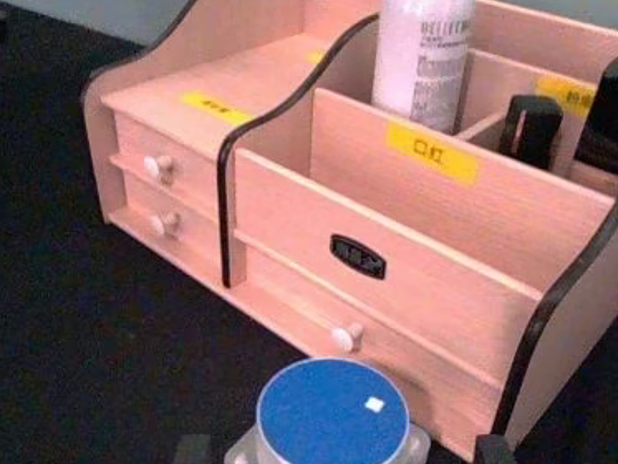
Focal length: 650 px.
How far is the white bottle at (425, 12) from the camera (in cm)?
29.9
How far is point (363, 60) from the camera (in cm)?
35.8
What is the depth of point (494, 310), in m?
0.244
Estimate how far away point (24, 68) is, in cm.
61.3
